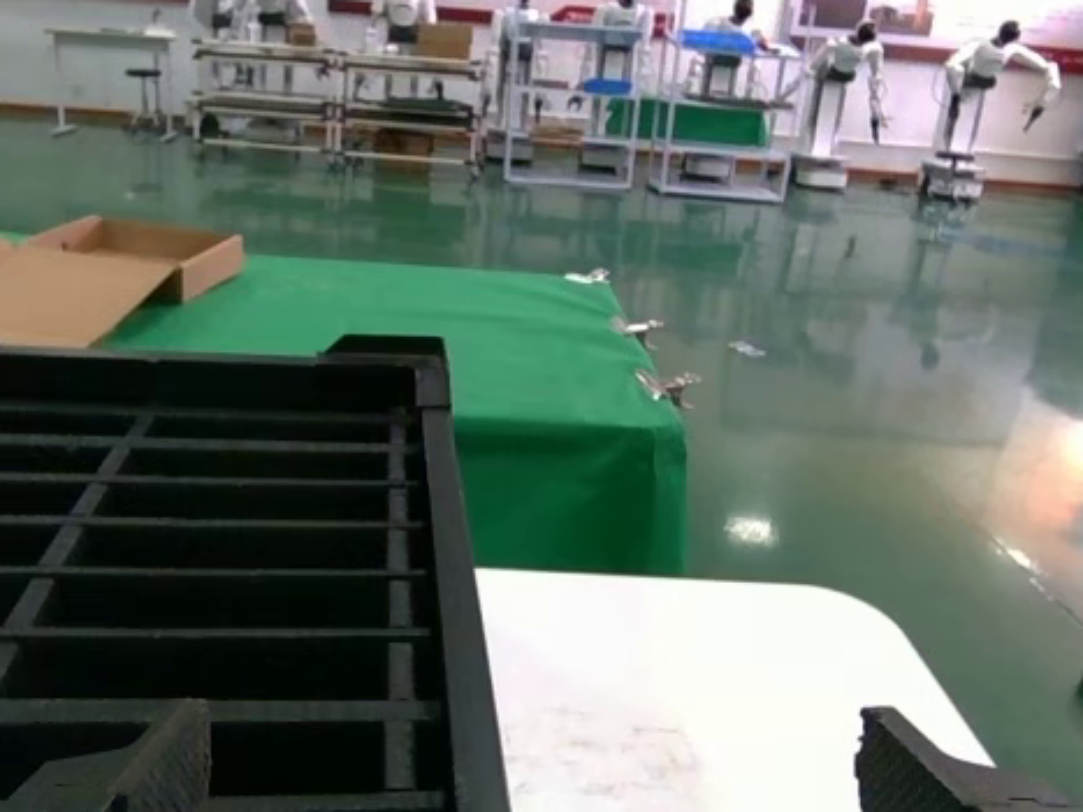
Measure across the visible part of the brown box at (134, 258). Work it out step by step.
Physical size ≈ 28.8 cm
Opposite edges: (26, 243), (240, 273)
Size in the image = √((240 - 26)² + (273 - 243)²) = 216 px
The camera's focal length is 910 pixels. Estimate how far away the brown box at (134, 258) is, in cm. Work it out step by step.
Depth = focal length × physical size / size in the image = 910 × 28.8 / 216 = 121.3 cm
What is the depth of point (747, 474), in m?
2.498
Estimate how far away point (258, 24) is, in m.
6.386
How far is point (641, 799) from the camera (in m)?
0.408
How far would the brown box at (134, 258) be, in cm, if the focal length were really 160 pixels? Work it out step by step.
Depth = focal length × physical size / size in the image = 160 × 28.8 / 216 = 21.3 cm
